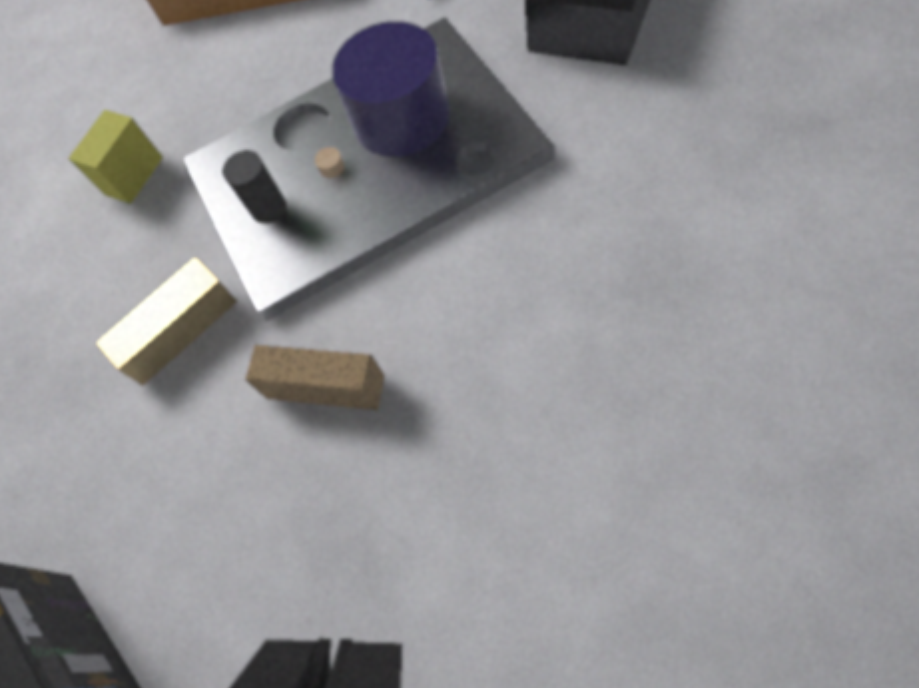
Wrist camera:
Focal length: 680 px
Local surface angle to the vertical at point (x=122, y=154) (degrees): 1
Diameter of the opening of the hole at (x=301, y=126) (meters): 0.032
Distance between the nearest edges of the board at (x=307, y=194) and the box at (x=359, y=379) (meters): 0.024
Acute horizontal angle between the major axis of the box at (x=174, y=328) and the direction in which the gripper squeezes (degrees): 46
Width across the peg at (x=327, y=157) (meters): 0.013
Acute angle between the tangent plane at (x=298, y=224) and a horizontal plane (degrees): 0
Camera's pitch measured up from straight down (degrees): 26
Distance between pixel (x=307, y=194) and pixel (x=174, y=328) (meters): 0.091
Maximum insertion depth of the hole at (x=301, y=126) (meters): 0.007
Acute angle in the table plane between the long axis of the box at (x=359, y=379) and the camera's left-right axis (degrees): 9
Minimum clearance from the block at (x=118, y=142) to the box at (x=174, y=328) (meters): 0.076
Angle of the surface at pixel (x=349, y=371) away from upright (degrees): 90
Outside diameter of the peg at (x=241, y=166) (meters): 0.019
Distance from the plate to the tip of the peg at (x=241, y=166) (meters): 0.031
